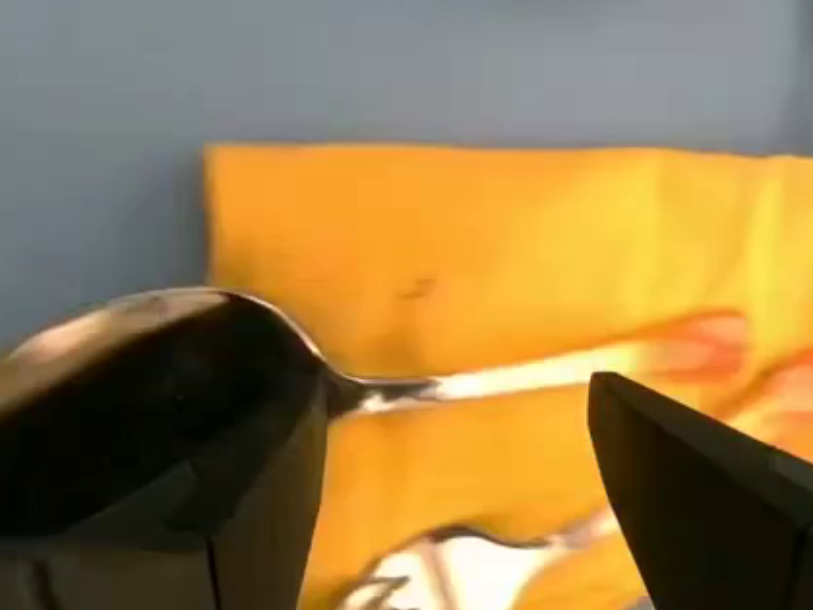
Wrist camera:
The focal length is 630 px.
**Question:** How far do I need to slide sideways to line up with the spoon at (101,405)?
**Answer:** Maybe 0.056 metres to the left.

